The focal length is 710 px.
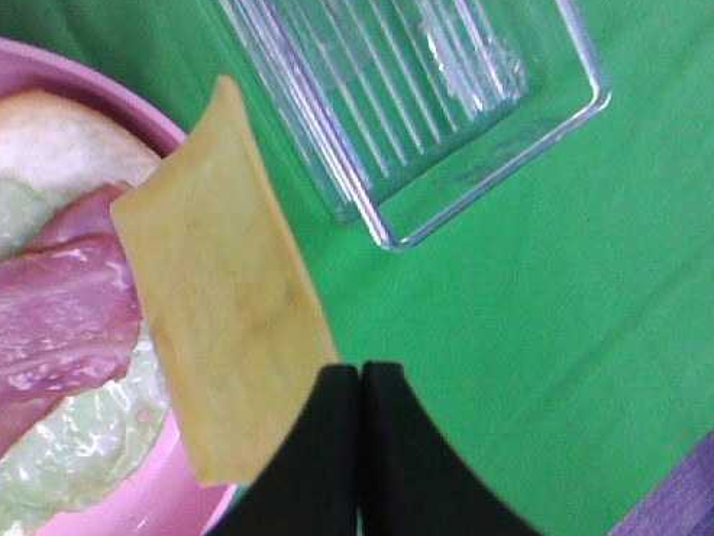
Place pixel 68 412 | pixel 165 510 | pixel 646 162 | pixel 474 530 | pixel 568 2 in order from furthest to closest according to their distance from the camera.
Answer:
pixel 646 162
pixel 568 2
pixel 165 510
pixel 68 412
pixel 474 530

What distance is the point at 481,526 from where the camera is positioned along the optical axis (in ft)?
0.24

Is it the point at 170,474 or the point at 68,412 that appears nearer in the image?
the point at 68,412

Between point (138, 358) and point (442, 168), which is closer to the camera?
point (138, 358)

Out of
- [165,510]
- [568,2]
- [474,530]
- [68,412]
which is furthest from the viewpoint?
[568,2]

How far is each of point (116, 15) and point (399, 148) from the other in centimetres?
12.2

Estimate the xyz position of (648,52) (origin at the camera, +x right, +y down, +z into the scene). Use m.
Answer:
(0.150, -0.111, 0.367)

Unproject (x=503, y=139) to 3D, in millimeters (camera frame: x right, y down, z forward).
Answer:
(65, -57, 313)

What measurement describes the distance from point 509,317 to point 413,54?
0.13 meters

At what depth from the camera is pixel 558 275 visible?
1.154 feet

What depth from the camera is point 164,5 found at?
25.1 centimetres

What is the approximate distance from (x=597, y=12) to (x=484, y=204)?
116 mm

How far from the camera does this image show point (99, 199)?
21.4 cm

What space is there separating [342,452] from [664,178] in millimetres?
341

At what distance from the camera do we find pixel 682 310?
1.300 feet

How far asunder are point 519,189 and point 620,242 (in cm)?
7.2

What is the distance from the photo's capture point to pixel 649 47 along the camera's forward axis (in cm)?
36.7

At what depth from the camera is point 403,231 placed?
30.7 cm

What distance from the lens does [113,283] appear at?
21.9cm

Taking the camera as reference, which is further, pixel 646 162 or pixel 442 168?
pixel 646 162

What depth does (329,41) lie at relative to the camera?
282 mm

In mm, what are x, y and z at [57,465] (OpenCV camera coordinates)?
(-92, 60, 224)

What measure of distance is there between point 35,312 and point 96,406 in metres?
0.04
